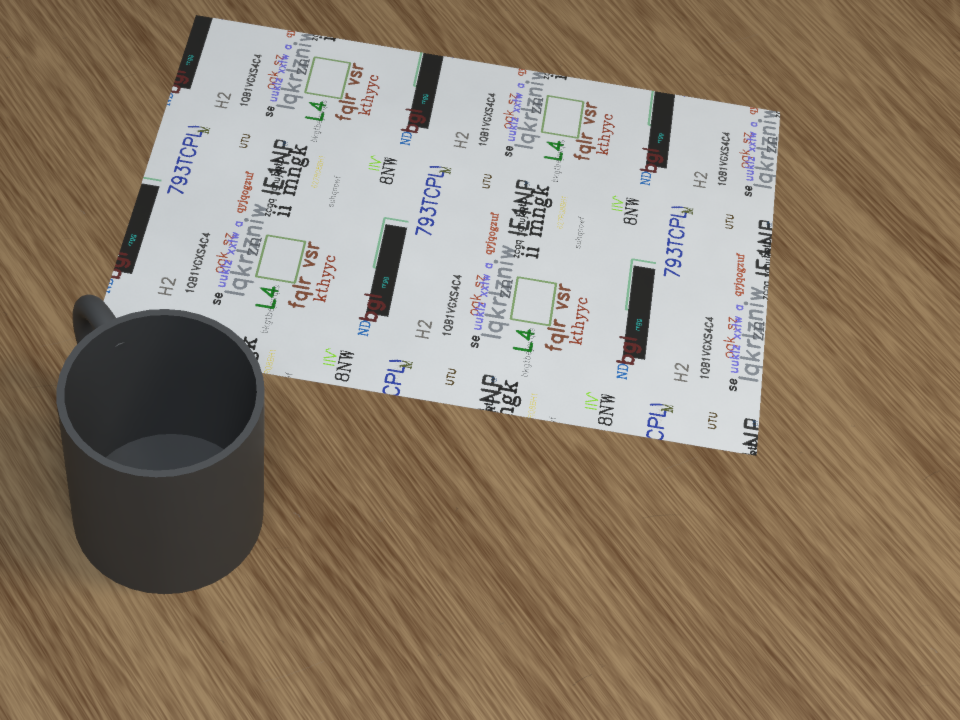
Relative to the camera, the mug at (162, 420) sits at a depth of 848 mm.
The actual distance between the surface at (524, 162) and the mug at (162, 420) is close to 233 mm.
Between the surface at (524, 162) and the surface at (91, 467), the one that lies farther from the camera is the surface at (524, 162).
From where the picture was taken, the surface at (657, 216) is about 960 mm away.
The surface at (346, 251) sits 930 mm from the camera.
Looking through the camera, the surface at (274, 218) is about 938 mm away.
